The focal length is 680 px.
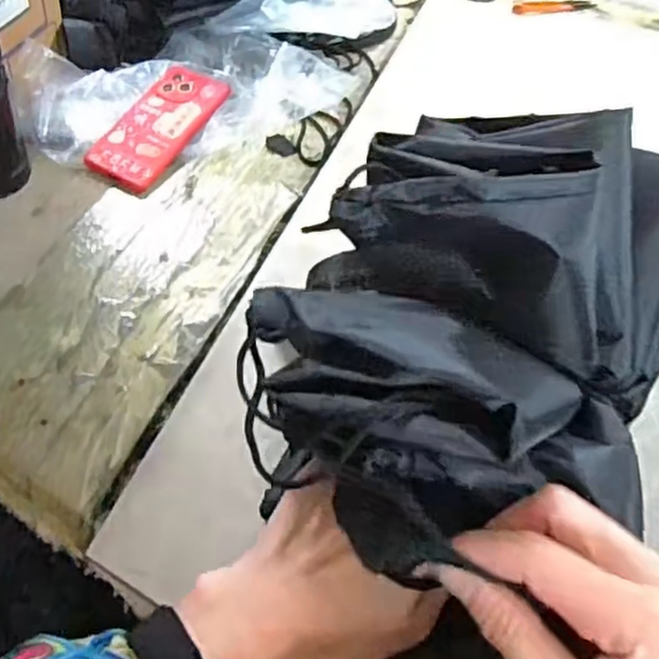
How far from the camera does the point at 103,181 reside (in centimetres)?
60.6

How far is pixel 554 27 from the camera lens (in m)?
0.801

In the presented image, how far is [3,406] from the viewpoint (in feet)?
1.575

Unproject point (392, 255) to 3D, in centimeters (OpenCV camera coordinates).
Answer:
(3.3, -4.7, 41.1)

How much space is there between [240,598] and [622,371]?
228 millimetres

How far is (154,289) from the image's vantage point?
21.68 inches

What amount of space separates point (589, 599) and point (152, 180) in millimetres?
463

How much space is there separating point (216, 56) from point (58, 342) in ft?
1.219

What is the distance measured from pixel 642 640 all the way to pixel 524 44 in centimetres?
67.2

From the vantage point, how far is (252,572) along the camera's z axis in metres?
0.349

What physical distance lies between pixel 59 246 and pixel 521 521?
1.369ft

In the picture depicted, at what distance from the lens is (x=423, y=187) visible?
0.360 m

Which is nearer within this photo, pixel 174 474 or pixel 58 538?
pixel 174 474

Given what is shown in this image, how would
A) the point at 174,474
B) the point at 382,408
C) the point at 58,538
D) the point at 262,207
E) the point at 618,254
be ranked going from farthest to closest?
the point at 262,207 → the point at 58,538 → the point at 174,474 → the point at 618,254 → the point at 382,408

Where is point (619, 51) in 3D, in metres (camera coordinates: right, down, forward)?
(0.311, -0.313, 0.789)

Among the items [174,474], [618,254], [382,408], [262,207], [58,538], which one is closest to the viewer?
[382,408]

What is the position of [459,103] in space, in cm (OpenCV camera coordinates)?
(12.8, -23.3, 70.3)

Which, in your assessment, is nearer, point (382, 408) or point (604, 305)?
point (382, 408)

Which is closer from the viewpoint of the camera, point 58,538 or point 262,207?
point 58,538

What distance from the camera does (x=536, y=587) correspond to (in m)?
0.299

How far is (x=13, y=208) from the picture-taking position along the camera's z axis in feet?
1.904

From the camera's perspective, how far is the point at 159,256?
569 millimetres

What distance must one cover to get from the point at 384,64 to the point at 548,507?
0.566m
